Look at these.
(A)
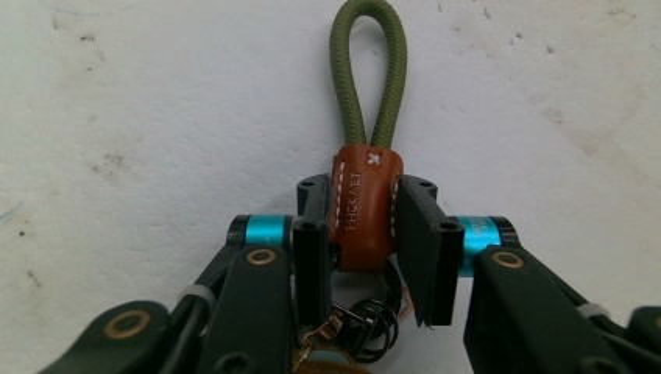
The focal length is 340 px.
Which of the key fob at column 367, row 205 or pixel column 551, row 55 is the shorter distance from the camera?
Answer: The key fob at column 367, row 205.
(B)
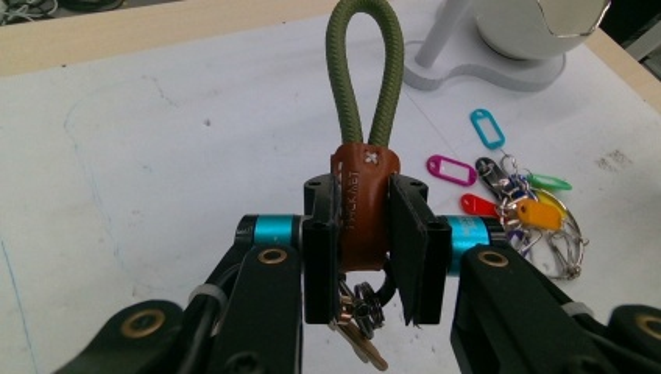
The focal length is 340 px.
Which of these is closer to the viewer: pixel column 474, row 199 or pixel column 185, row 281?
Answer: Pixel column 185, row 281.
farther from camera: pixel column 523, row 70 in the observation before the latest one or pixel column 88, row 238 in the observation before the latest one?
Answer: Pixel column 523, row 70 in the observation before the latest one.
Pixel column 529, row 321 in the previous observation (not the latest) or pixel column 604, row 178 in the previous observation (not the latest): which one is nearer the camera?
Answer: Pixel column 529, row 321 in the previous observation (not the latest).
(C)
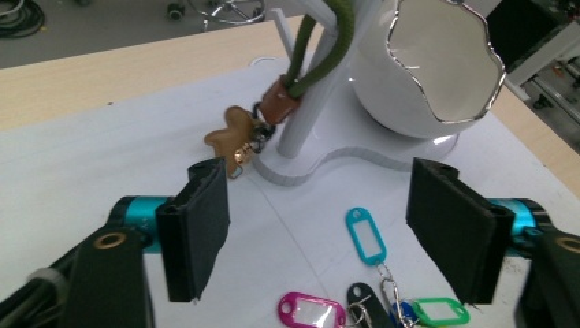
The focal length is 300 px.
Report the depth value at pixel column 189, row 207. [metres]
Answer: Around 0.072 m.
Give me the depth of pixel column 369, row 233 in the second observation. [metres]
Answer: Around 0.104 m.
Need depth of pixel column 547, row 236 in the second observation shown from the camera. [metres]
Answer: Around 0.295 m.
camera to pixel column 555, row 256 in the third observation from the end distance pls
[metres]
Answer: Around 0.115 m.
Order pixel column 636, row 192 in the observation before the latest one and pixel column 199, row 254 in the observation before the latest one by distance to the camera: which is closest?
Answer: Pixel column 199, row 254 in the observation before the latest one.
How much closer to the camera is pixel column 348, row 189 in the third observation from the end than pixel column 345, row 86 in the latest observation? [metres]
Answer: 0.212 m.
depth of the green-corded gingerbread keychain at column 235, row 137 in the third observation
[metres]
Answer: Around 0.230 m.
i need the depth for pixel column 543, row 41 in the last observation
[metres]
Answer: Around 1.458 m.
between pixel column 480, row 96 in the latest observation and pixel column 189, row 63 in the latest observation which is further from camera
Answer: Pixel column 189, row 63 in the latest observation.
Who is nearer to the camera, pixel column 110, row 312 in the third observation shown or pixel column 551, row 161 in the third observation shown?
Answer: Pixel column 110, row 312 in the third observation shown.
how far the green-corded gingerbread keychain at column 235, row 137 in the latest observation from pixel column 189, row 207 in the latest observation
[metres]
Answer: Around 0.162 m.
